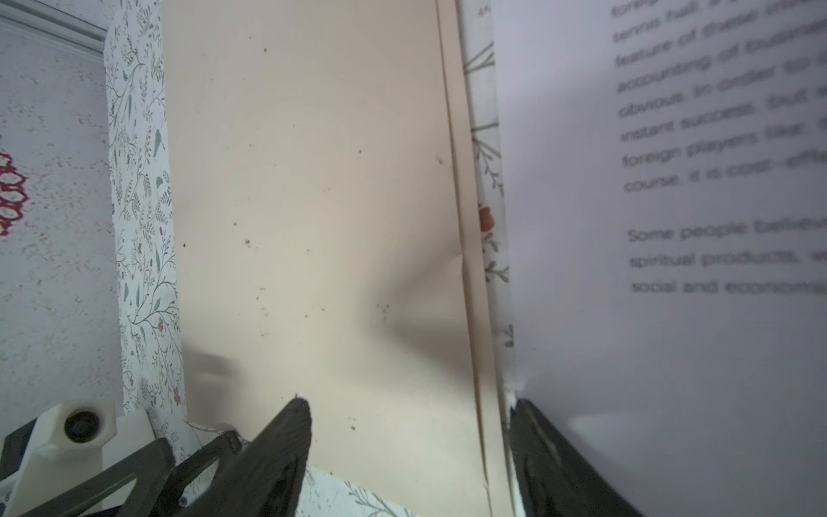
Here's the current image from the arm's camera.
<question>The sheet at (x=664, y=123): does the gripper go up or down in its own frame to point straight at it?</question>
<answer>It's up in the gripper's frame.</answer>
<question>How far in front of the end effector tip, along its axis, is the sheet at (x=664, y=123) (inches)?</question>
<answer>The sheet at (x=664, y=123): 0.7 inches.</answer>
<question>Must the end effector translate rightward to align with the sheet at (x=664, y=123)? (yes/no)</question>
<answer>yes</answer>
